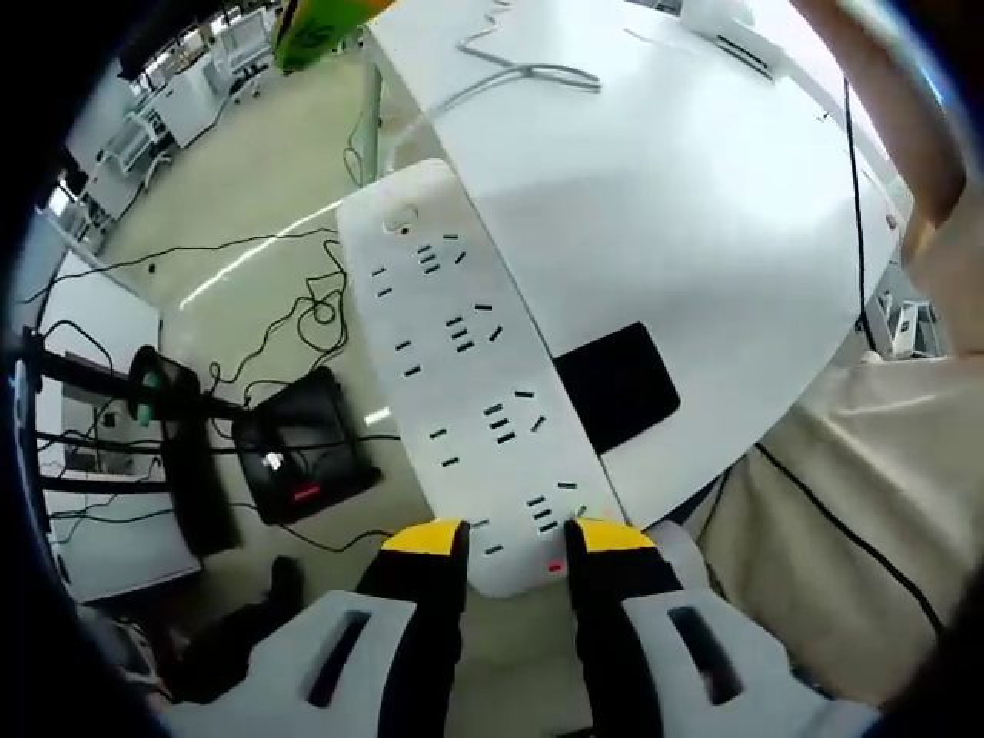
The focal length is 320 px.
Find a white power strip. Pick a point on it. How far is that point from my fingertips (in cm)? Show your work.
Where the fingertips would meet: pixel (505, 494), depth ~ 12.4 cm
White power strip: pixel (503, 460), depth ~ 12.7 cm
Forward = object depth - fingertip depth = 12.7 - 12.4 = 0.3 cm
Right of the fingertips ~ -0.1 cm
Down from the fingertips ~ -1.4 cm
Distance = sqrt(forward**2 + right**2 + down**2) = sqrt(0.3**2 + (-0.1)**2 + (-1.4)**2) = 1.4 cm
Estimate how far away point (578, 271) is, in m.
0.163
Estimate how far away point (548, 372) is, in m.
0.134
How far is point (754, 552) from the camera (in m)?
0.198
